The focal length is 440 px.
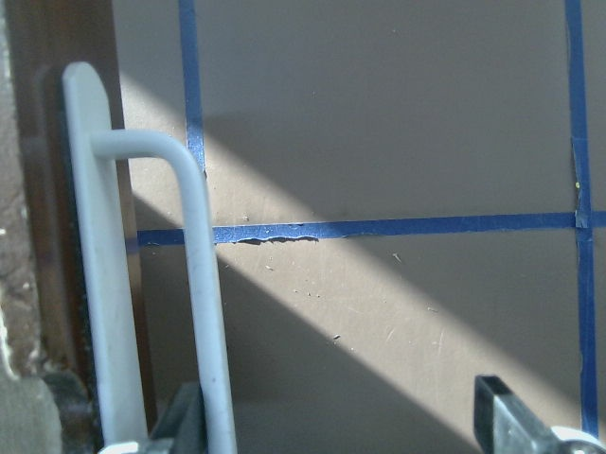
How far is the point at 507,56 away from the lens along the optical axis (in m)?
0.269

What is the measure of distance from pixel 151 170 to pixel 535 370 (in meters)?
0.271

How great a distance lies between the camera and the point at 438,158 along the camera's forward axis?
272 millimetres

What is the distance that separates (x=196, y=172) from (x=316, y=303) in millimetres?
164

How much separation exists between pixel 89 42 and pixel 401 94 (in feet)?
0.605

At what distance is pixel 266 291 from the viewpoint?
0.908 ft

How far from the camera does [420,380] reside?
0.275 m

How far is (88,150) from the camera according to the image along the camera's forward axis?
0.122m

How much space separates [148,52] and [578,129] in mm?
271

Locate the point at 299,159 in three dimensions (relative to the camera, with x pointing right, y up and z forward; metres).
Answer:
(-0.003, 0.043, 0.274)

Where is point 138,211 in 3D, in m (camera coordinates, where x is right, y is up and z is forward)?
(-0.105, 0.011, 0.278)

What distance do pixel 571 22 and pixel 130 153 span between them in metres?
0.277

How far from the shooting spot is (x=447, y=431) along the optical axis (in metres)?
0.275

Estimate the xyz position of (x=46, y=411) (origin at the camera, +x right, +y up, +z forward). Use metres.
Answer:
(-0.066, -0.047, 0.112)

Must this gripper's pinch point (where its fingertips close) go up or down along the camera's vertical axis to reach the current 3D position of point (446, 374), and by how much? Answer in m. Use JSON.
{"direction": "down", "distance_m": 0.033}

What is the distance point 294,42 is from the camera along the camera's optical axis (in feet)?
0.895

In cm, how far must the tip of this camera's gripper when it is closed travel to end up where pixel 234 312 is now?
13.0

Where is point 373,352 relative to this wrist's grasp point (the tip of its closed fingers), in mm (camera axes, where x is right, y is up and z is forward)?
(31, -20, 115)

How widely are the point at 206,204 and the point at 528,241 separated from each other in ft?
0.717

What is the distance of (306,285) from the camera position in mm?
276

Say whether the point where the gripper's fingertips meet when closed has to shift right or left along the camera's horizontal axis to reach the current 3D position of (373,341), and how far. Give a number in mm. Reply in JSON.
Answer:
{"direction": "right", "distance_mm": 31}

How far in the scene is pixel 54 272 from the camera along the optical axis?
0.106m
